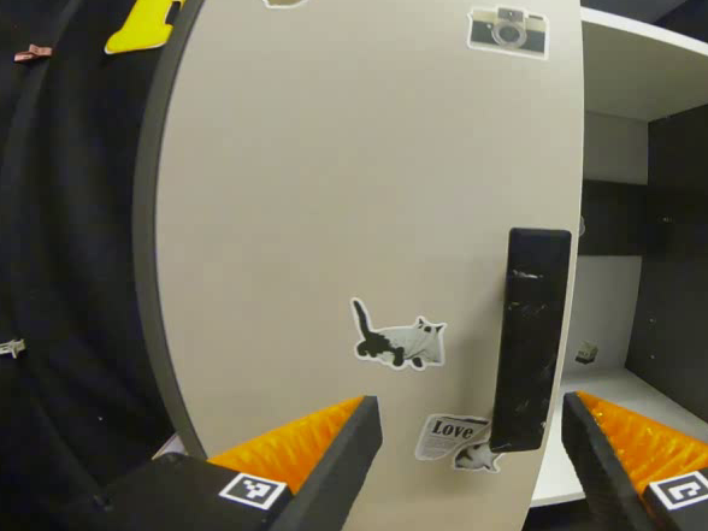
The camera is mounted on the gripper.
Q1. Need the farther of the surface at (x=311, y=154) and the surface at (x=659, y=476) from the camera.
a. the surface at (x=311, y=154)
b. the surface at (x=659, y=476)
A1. a. the surface at (x=311, y=154)

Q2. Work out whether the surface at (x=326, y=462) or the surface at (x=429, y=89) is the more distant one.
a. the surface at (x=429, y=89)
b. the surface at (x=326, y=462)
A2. a. the surface at (x=429, y=89)

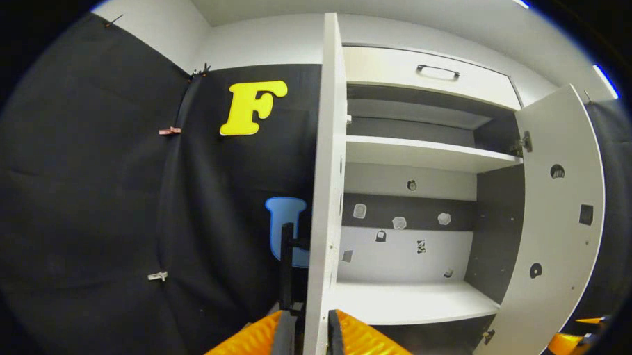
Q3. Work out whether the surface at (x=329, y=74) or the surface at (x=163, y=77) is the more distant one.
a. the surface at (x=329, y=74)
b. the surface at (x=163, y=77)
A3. b. the surface at (x=163, y=77)

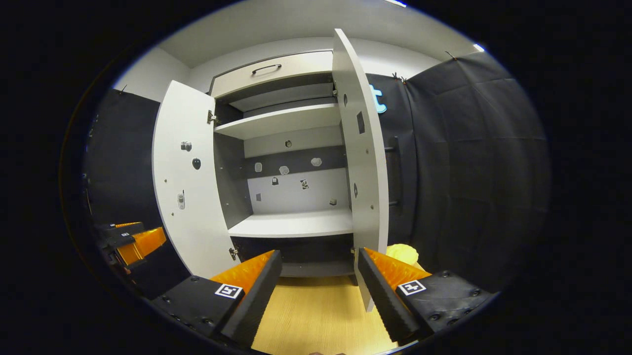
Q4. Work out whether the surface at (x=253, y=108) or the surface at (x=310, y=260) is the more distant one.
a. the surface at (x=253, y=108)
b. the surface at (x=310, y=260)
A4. a. the surface at (x=253, y=108)

